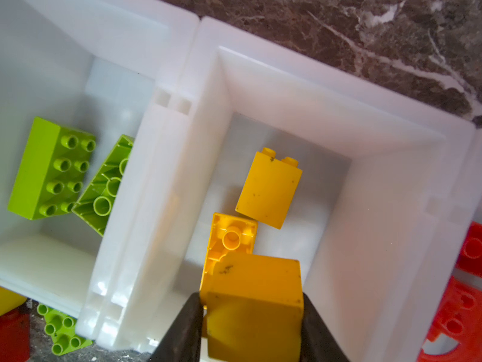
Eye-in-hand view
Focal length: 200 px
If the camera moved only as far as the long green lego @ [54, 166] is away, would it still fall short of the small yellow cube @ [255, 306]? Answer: No.
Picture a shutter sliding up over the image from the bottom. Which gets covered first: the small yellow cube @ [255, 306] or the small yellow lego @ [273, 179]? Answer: The small yellow cube.
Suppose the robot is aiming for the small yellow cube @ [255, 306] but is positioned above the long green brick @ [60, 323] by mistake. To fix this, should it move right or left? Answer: Right.
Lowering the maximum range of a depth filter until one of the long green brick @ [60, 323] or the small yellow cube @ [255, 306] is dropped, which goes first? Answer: The long green brick.
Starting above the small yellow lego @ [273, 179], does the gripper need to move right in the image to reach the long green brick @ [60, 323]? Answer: No.
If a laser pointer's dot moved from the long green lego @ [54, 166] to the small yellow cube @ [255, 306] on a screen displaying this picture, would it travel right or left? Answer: Right.
